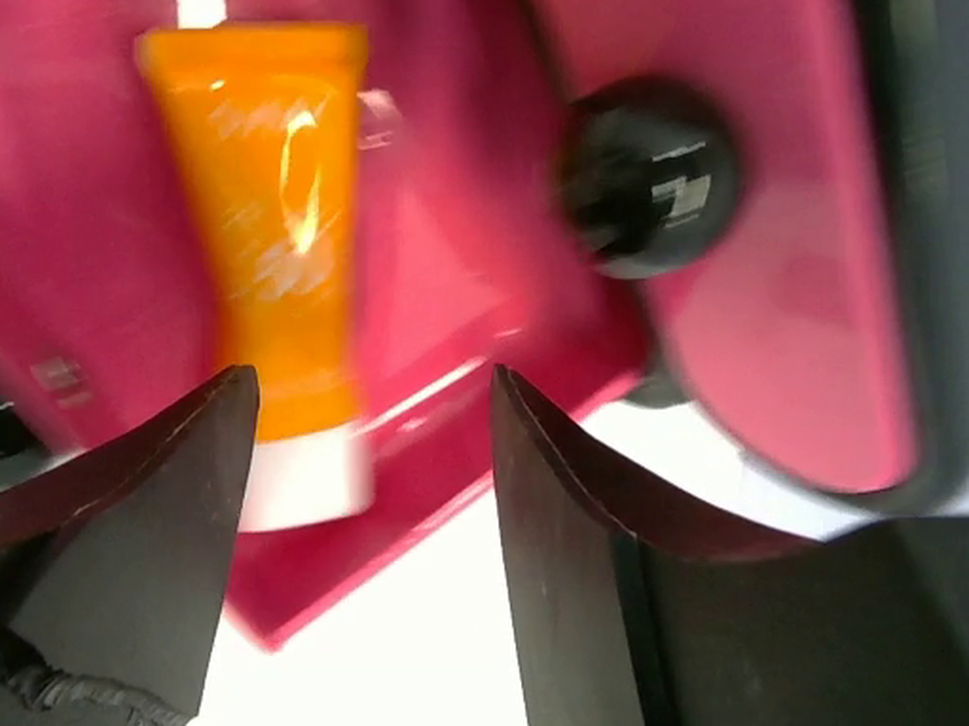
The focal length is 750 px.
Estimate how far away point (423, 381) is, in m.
0.206
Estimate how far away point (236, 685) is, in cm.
28.5
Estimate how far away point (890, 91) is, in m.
0.106
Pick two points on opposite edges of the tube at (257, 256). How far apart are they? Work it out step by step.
True size ≈ 11.3 cm
Edge pixels: (252, 24), (264, 529)
Apparent size = sqrt((264 - 252)^2 + (529 - 24)^2) = 505 px
